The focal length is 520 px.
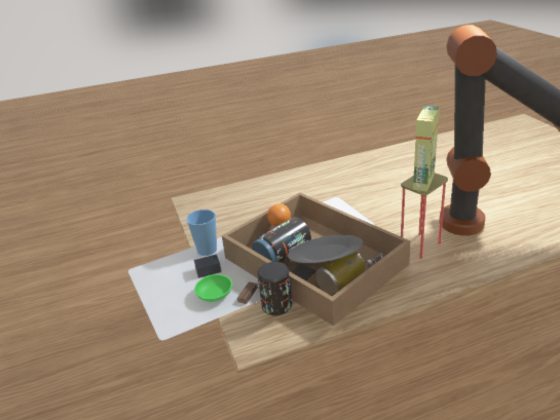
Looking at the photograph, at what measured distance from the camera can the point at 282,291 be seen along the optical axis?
120.8cm

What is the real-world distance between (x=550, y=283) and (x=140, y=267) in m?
1.797

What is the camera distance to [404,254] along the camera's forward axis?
1327 millimetres

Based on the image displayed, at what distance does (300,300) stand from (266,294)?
0.313 feet

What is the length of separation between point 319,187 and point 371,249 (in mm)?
391

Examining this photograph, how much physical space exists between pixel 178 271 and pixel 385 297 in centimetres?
55.5

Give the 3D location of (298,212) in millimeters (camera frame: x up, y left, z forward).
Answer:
(-7, -57, 1596)

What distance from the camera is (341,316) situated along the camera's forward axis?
1.211m

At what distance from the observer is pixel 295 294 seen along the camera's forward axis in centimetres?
126.5

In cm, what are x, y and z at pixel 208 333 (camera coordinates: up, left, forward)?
(-51.5, 29.9, 221.9)

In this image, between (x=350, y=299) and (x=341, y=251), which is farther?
(x=341, y=251)

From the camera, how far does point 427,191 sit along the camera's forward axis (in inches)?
50.26

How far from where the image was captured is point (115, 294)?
249.2 cm

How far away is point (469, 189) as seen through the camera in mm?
1383

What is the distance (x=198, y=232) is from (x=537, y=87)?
0.929 metres

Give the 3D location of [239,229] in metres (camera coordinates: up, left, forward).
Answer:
(-0.054, 0.109, 1.446)

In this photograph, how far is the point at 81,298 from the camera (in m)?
2.488

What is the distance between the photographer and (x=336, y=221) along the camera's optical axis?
1.497 meters

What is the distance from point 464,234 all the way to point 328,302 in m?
0.511
